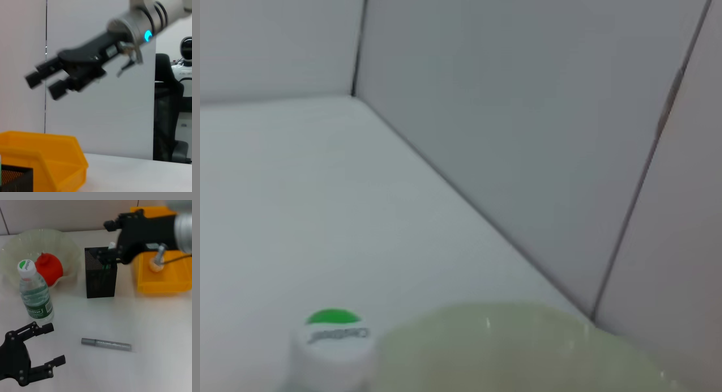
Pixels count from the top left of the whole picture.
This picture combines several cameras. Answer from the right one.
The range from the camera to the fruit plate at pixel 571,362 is 53 cm.
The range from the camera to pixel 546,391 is 53 cm.
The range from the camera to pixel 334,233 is 66 cm.
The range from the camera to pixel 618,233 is 59 cm.
